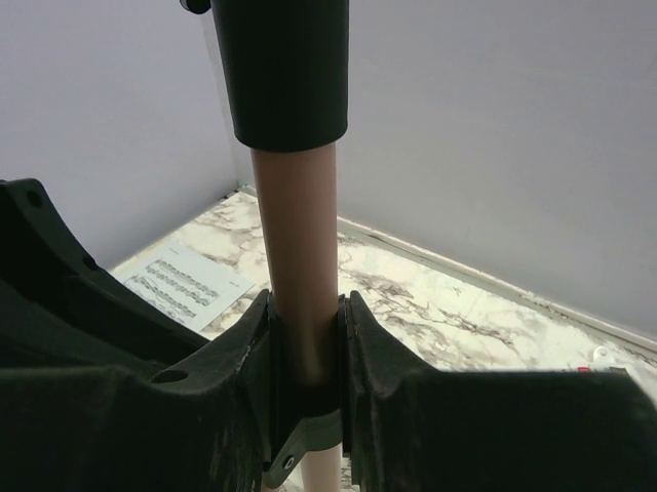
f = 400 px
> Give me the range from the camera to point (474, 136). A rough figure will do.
Close to 20 inches.
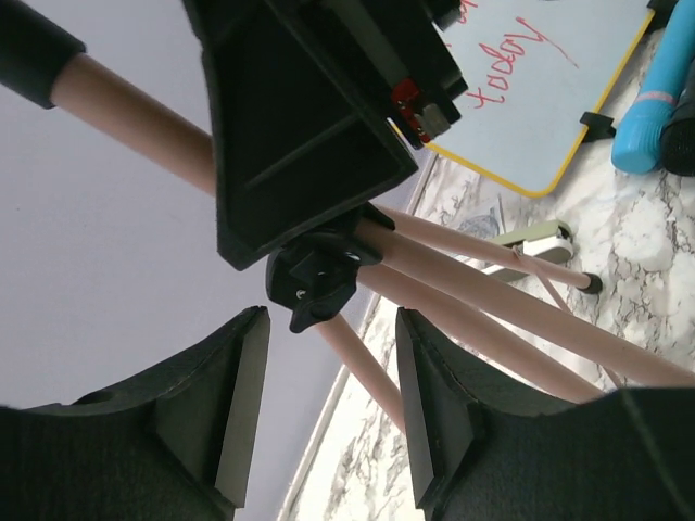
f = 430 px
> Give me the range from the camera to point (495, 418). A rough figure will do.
Close to 2 inches.
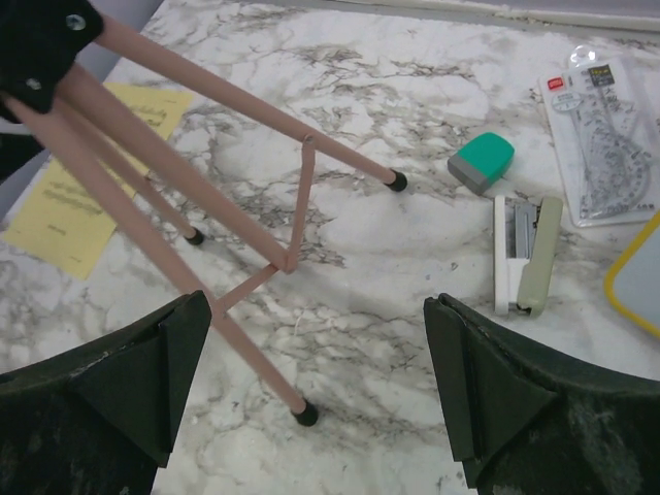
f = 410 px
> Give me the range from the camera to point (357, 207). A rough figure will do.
Close to 17 inches.
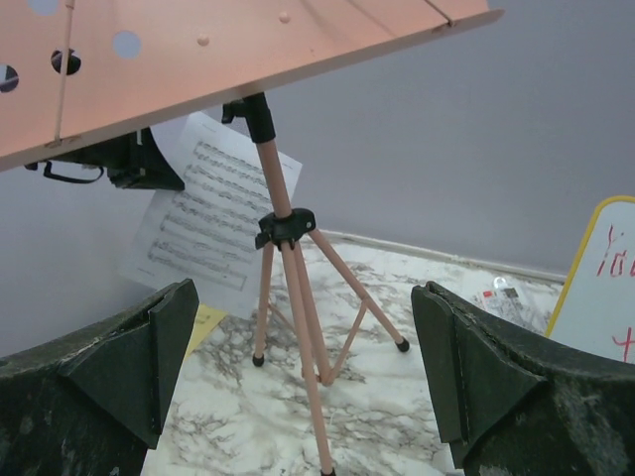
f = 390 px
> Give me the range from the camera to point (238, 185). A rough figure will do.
Close to 25 inches.
